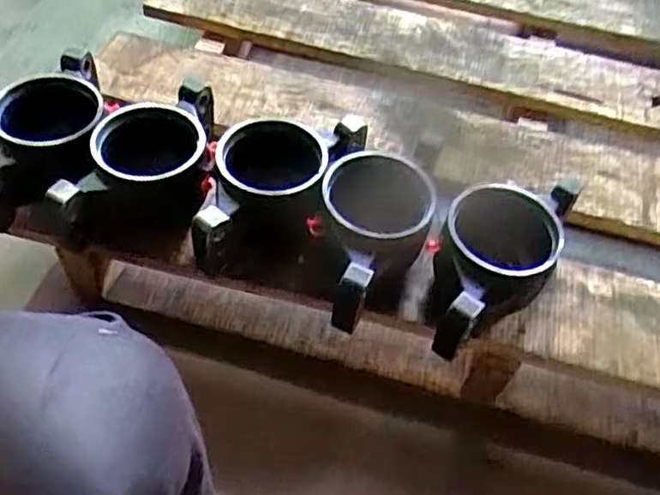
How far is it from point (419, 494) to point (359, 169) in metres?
0.35

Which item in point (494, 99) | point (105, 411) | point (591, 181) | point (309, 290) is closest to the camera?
point (105, 411)

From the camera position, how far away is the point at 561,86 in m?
1.02

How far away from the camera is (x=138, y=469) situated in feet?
0.80

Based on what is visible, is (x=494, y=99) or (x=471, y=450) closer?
(x=471, y=450)

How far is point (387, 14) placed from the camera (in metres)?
1.11

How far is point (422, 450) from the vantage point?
2.430 ft

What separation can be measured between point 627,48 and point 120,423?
3.868 feet

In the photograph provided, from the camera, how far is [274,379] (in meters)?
0.79

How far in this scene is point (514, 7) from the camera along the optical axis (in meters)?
1.16

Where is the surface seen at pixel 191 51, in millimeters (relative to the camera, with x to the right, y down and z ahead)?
(-191, -270, 930)

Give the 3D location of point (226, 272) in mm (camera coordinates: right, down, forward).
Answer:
(-109, 27, 710)

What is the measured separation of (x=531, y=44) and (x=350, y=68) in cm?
30.0

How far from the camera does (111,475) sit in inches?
9.31

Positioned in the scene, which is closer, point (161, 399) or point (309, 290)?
point (161, 399)

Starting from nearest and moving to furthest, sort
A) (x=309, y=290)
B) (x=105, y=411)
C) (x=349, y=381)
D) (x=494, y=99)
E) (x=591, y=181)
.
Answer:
(x=105, y=411) → (x=309, y=290) → (x=349, y=381) → (x=591, y=181) → (x=494, y=99)

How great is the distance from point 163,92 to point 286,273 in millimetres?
343

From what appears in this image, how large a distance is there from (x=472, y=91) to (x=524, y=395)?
18.64 inches

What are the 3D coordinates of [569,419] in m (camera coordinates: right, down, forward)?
(0.280, 0.201, 0.789)

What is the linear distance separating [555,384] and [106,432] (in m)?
0.64

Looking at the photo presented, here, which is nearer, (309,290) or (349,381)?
(309,290)

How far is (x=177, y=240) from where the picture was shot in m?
0.69

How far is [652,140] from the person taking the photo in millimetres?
1001
